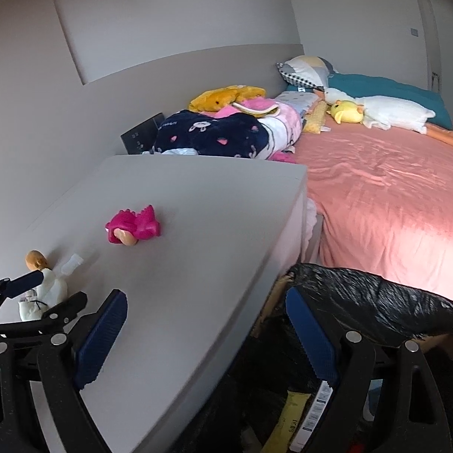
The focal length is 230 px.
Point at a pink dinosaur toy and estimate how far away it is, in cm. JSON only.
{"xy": [129, 226], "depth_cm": 24.7}
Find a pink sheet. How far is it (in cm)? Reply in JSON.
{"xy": [388, 203], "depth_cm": 56.5}
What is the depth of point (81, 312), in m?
0.21
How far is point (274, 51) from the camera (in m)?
1.23
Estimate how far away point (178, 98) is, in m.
0.69
